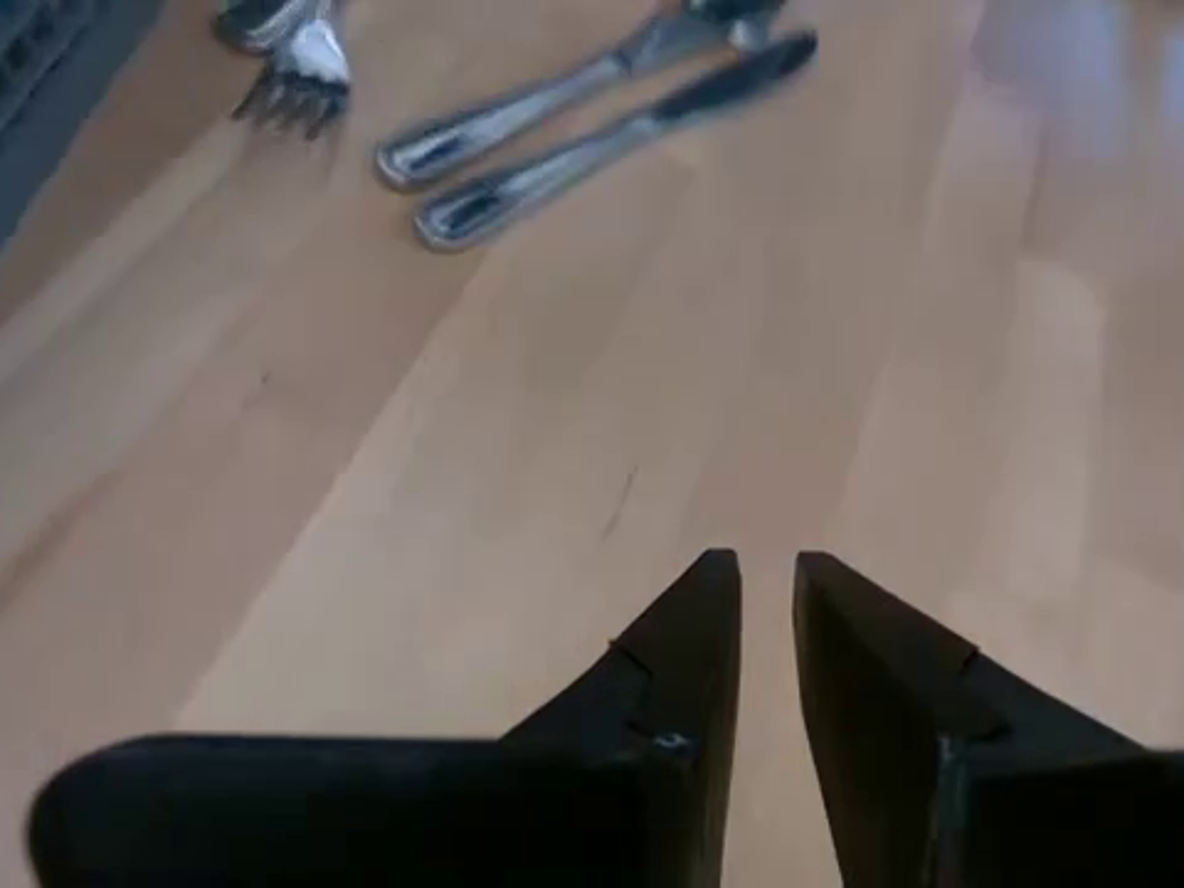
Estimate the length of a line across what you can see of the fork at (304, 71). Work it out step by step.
Real span ≈ 3.0 cm
Edge pixels: (272, 51), (349, 99)
Span in pixels = √((349 − 272)² + (99 − 51)²) = 91 px
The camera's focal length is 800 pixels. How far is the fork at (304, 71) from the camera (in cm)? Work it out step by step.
Distance = focal length × real span / span in pixels = 800 × 3.0 / 91 = 26.4 cm
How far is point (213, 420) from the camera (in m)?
0.21
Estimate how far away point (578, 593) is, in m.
0.23
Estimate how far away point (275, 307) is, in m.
0.23
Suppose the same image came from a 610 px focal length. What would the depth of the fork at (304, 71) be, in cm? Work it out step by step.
Distance = focal length × real span / span in pixels = 610 × 3.0 / 91 = 20.1 cm
